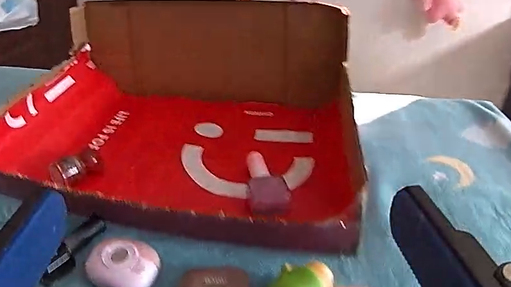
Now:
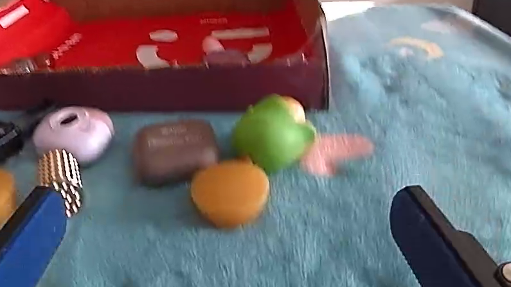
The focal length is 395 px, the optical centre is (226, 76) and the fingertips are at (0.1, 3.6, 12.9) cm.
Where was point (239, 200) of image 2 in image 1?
out of view
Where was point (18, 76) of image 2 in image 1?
[69, 195]
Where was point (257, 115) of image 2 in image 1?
[290, 284]
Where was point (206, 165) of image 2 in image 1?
out of view
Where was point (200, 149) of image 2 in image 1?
out of view
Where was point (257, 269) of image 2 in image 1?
out of view
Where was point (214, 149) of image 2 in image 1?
out of view
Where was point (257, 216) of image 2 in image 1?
out of view
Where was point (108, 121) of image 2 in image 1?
[155, 259]
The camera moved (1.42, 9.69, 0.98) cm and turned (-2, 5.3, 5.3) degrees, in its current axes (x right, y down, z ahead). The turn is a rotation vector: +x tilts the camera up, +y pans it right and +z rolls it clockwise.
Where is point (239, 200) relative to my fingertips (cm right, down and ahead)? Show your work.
Match in image 1: out of view, so can't triangulate
Depth ~ 17.5 cm
Right of the camera ~ 0.6 cm
Down from the camera ~ 5.7 cm
From the fingertips = (right, down, depth) - fingertips = (0.6, 5.7, 17.5) - (0.1, 3.6, 12.9) = (0.5, 2.1, 4.6) cm
Between the fingers? no
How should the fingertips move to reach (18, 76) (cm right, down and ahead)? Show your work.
Match in image 1: (69, 195)
Lens distortion: too large to triangulate
Depth ~ 27.1 cm
Right of the camera ~ -15.9 cm
Down from the camera ~ -0.1 cm
From the fingertips = (right, down, depth) - fingertips = (-15.9, -0.1, 27.1) - (0.1, 3.6, 12.9) = (-16.0, -3.7, 14.2) cm
Between the fingers? no
